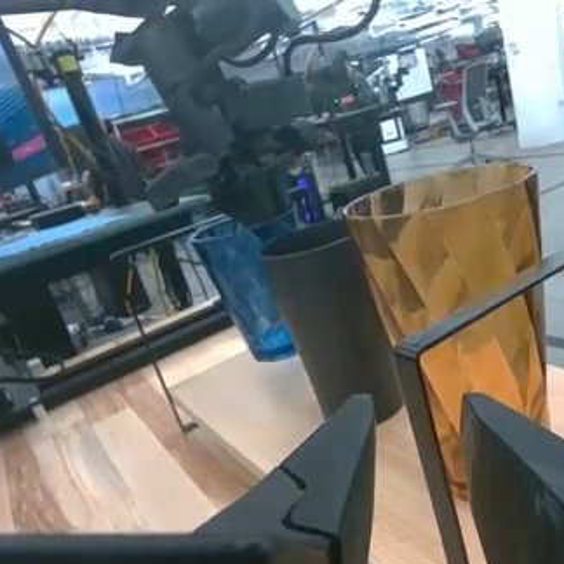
Query: Which way must you shift to be aligned with the blue tumbler at [227, 242]: left or right?
A: left B: right
Result: A: left
Query: Find the distance between the blue tumbler at [227, 242] and the camera.
A: 447 millimeters B: 104 millimeters C: 169 millimeters D: 275 millimeters
Result: A: 447 millimeters
Query: how do i move the hand so it points straight at the amber tumbler at [448, 228], left/right and up/down
A: right: 25 millimeters, up: 8 millimeters B: left: 25 millimeters, up: 8 millimeters
Result: A: right: 25 millimeters, up: 8 millimeters
Query: Quick check: fingertips to the amber tumbler at [448, 228], along the approach axis, how far?
A: 274 millimeters B: 134 millimeters
Result: B: 134 millimeters
